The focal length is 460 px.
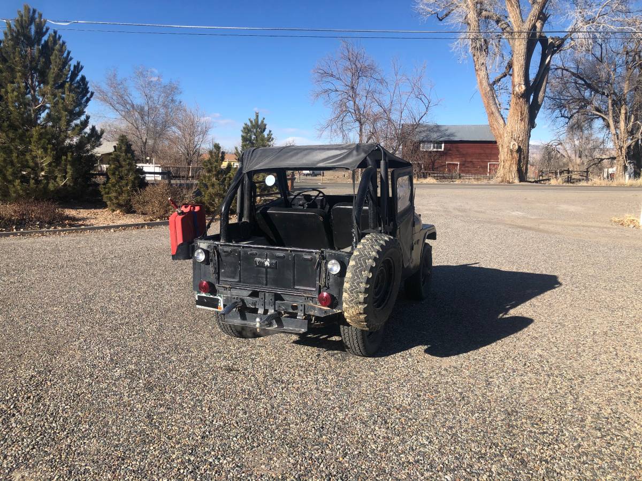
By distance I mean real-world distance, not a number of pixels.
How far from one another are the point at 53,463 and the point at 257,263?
208 cm

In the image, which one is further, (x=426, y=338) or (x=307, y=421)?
(x=426, y=338)

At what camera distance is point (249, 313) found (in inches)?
166

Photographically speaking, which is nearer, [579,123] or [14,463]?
[14,463]

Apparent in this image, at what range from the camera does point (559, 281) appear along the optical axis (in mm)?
7559

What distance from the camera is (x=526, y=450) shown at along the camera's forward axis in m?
3.00

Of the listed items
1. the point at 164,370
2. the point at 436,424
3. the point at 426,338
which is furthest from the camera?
the point at 426,338

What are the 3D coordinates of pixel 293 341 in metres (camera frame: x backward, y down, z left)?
(-4.88, 1.07, 0.29)

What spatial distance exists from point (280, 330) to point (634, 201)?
71.8 feet

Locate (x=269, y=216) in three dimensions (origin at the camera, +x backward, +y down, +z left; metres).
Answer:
(-5.28, -0.28, 0.59)

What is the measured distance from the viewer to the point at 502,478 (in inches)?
107

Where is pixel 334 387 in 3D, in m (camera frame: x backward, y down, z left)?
(-3.85, 1.23, -0.11)

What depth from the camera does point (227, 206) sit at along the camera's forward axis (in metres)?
4.75

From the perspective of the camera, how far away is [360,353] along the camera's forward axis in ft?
14.2

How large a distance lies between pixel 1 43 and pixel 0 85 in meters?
2.07

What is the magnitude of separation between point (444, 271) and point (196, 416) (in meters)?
5.87

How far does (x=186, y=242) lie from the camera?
4926mm

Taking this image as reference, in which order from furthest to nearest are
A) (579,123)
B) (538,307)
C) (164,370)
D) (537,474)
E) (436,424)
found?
(579,123) → (538,307) → (164,370) → (436,424) → (537,474)

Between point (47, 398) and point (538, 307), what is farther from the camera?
point (538, 307)

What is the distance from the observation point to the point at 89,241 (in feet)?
35.8

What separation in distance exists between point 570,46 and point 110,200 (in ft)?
103

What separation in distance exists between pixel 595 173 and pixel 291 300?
58779 millimetres

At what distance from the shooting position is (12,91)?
15.4 metres
